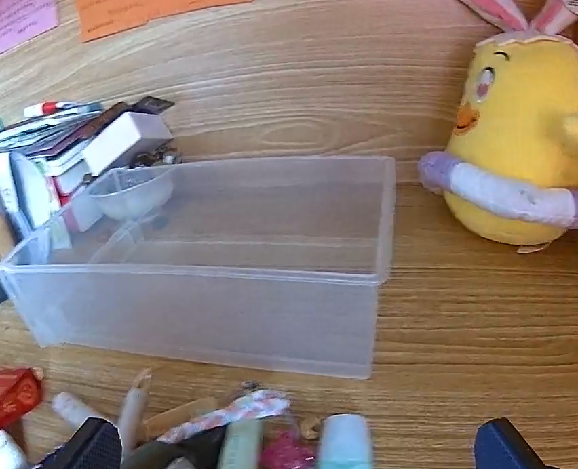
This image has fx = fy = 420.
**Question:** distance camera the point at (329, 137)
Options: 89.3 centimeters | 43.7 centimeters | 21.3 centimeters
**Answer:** 43.7 centimeters

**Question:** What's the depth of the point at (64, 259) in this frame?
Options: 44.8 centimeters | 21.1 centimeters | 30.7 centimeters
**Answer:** 30.7 centimeters

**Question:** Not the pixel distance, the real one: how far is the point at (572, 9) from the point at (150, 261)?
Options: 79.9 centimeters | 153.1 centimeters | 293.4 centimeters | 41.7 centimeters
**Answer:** 41.7 centimeters

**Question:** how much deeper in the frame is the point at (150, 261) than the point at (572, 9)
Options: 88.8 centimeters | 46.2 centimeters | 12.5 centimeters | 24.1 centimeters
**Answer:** 12.5 centimeters

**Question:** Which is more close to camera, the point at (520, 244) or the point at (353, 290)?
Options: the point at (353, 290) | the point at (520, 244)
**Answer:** the point at (353, 290)

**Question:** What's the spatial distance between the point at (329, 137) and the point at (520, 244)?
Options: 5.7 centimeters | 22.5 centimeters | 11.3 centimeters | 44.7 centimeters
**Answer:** 22.5 centimeters

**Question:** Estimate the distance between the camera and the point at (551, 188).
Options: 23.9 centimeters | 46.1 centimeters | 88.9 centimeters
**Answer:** 23.9 centimeters

